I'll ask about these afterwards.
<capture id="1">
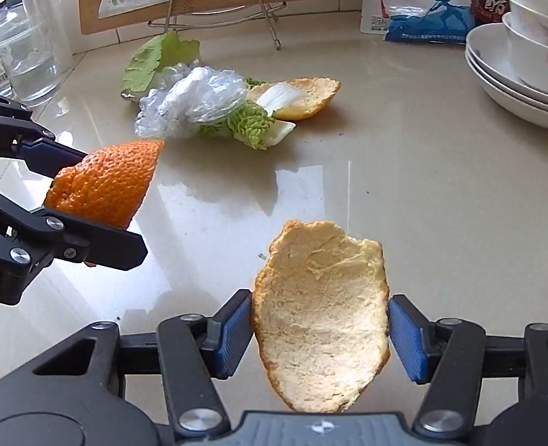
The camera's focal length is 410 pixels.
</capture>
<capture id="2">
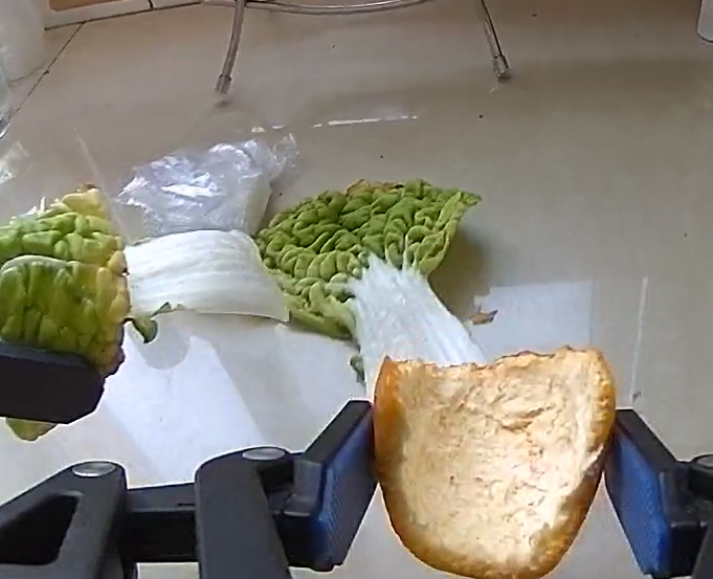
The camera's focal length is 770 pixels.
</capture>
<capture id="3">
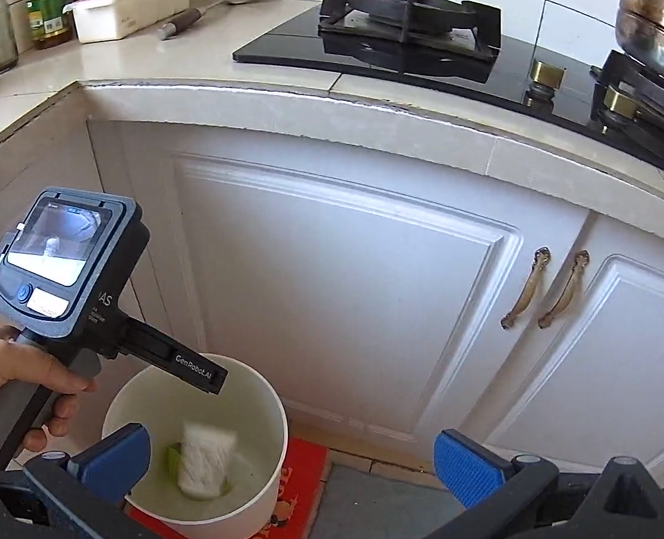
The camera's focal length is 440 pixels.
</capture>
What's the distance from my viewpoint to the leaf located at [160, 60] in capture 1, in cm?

The estimated depth of the leaf located at [160, 60] in capture 1 from the camera is 34.6 centimeters.

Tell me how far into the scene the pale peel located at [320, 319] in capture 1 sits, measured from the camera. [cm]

Looking through the camera, the pale peel located at [320, 319] in capture 1 is about 13.5 centimeters away.

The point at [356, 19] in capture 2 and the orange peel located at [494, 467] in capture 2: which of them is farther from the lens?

Measured from the camera, the farther of the point at [356, 19] in capture 2 and the orange peel located at [494, 467] in capture 2 is the point at [356, 19] in capture 2.

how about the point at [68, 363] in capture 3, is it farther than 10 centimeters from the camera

yes

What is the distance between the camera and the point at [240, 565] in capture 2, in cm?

The distance from the camera to the point at [240, 565] in capture 2 comes out to 7.4 centimeters.

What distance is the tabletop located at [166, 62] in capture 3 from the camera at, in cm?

The picture puts the tabletop located at [166, 62] in capture 3 at a depth of 44.8 centimeters.

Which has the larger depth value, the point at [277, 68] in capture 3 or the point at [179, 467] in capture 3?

Of the point at [277, 68] in capture 3 and the point at [179, 467] in capture 3, the one with the larger depth is the point at [179, 467] in capture 3.

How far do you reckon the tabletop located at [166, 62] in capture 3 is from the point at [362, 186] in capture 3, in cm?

In the real scene, the tabletop located at [166, 62] in capture 3 and the point at [362, 186] in capture 3 are separated by 26.9 centimeters, point to point.

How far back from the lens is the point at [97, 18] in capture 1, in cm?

The point at [97, 18] in capture 1 has a depth from the camera of 42.6 centimeters.

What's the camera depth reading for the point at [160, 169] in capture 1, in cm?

The estimated depth of the point at [160, 169] in capture 1 from the camera is 31.6 centimeters.

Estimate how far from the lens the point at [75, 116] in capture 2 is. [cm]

The distance from the camera to the point at [75, 116] in capture 2 comes out to 41.8 centimeters.

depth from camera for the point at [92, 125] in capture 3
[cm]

The camera sees the point at [92, 125] in capture 3 at a depth of 52.4 centimeters.

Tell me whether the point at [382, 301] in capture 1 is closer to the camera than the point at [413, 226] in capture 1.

yes

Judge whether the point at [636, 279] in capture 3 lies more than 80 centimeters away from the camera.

no

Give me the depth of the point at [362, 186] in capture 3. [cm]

The camera sees the point at [362, 186] in capture 3 at a depth of 49.5 centimeters.

